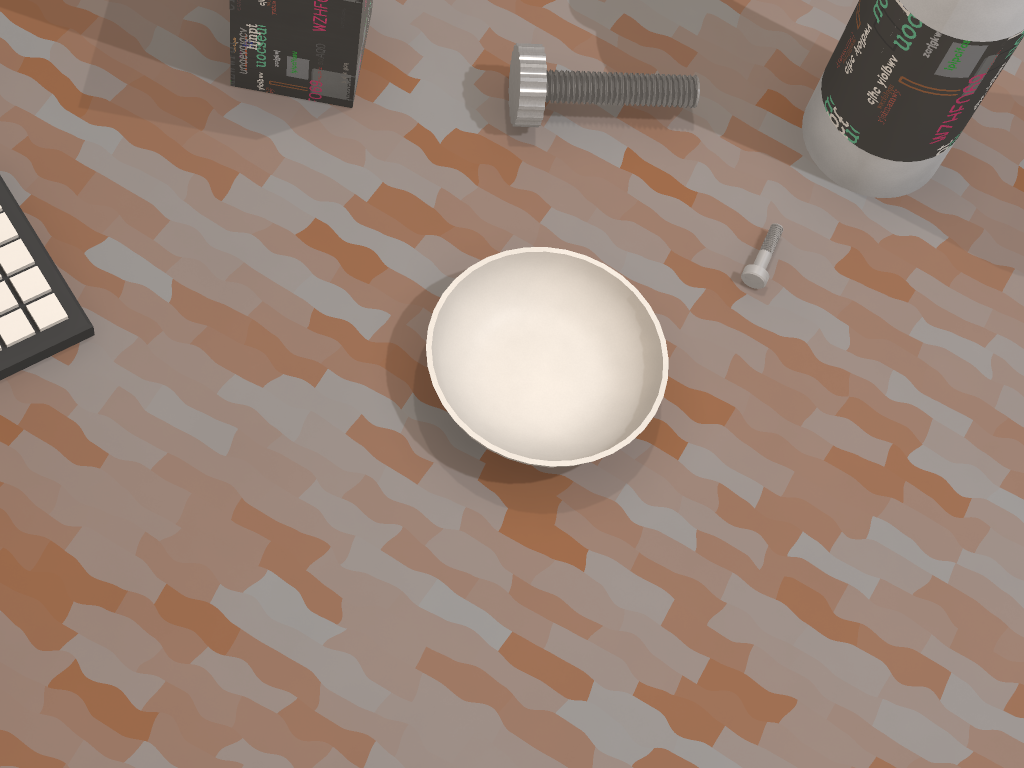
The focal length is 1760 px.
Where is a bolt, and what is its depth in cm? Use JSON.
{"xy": [587, 87], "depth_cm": 102.5}
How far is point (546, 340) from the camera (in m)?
0.98
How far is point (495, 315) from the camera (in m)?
0.98
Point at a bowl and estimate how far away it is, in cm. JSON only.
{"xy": [547, 357], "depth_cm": 97.5}
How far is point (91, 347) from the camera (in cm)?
94.4
